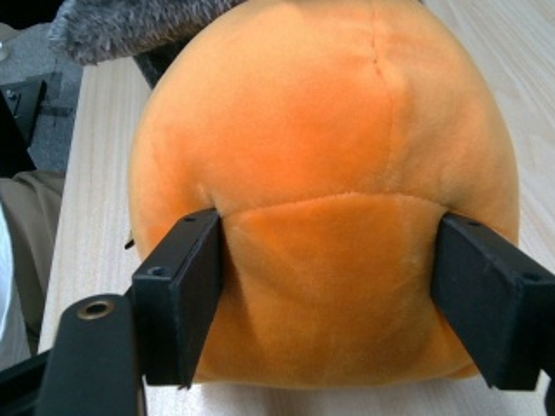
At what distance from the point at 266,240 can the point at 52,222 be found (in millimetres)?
252

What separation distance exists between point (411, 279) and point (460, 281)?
0.038 feet

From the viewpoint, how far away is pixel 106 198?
0.192 metres

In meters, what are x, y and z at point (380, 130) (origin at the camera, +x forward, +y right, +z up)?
(0.079, 0.022, 0.016)

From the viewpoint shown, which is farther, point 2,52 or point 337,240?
point 2,52

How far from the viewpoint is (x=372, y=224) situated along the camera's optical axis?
82 mm

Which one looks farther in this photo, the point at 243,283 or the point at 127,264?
the point at 127,264

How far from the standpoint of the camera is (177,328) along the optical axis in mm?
66

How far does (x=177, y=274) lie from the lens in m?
0.066

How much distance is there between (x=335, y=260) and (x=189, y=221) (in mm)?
34

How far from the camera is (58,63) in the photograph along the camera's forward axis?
1.353 metres

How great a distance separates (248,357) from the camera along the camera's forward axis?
0.095 metres

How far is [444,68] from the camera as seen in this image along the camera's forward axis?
0.086m

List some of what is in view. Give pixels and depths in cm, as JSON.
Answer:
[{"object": "plush", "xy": [325, 200], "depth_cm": 8.1}]

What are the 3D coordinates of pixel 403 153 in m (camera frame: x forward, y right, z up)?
(0.080, 0.027, 0.012)

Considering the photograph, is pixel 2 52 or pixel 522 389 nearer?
pixel 522 389

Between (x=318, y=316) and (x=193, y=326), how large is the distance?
0.100 ft

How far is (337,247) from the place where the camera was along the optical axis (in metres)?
0.083
